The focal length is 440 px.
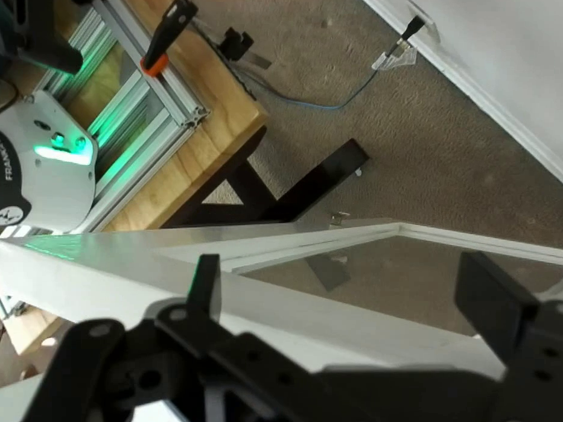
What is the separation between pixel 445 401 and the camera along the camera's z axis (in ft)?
0.291

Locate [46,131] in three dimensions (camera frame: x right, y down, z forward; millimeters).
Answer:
(-346, -117, 633)

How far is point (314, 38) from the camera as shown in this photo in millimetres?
1330

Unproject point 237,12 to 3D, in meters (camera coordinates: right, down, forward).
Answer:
(-0.145, -0.646, 1.439)

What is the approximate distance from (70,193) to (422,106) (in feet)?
3.054

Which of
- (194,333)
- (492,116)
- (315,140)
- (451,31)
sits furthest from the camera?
(315,140)

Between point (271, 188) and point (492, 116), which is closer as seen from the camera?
point (492, 116)

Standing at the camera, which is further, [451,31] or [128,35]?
[451,31]

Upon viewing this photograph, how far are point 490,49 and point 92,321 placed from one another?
31.54 inches

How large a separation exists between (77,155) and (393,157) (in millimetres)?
858

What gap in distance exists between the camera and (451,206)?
1177 mm

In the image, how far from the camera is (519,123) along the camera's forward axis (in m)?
1.030

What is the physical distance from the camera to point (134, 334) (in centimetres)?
11.3

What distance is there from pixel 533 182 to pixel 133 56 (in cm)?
96.1

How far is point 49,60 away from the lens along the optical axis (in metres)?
0.379

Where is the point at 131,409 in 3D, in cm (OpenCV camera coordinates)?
(-3.8, 5.0, 11.0)

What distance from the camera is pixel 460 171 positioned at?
116.7 cm

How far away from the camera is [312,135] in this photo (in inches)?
52.26

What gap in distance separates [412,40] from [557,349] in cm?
116.3

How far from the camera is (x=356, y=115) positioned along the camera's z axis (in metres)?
1.275

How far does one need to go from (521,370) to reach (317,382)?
4.0 cm

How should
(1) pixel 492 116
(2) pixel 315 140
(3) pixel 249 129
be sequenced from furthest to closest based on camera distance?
(2) pixel 315 140 → (1) pixel 492 116 → (3) pixel 249 129

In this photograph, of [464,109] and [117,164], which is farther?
[464,109]
